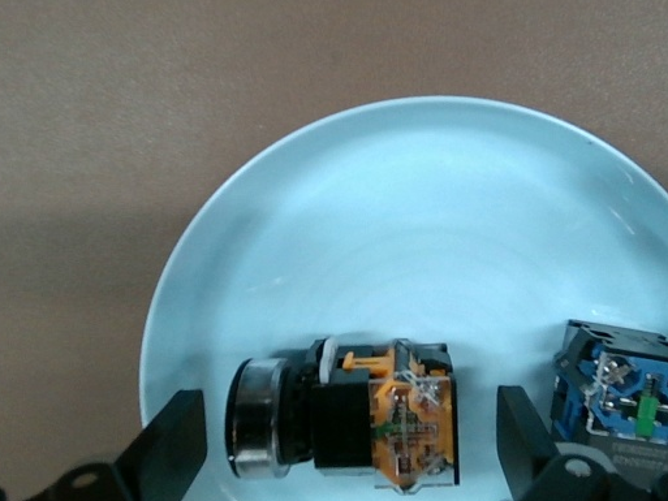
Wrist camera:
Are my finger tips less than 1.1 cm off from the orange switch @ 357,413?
nope
